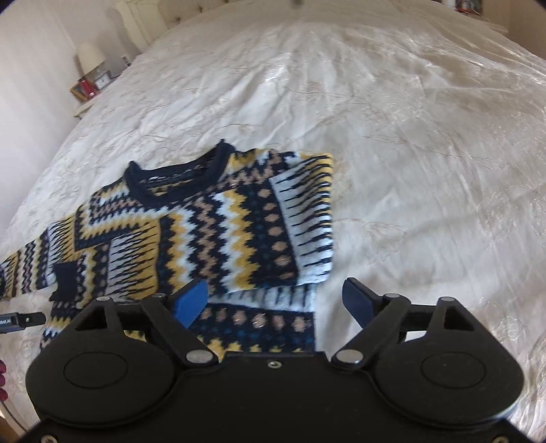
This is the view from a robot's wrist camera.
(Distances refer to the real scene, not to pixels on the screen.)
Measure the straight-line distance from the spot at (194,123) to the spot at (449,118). 415 millimetres
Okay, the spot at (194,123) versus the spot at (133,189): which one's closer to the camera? The spot at (133,189)
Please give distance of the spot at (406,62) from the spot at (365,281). 458 millimetres
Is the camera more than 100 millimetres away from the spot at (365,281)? Yes
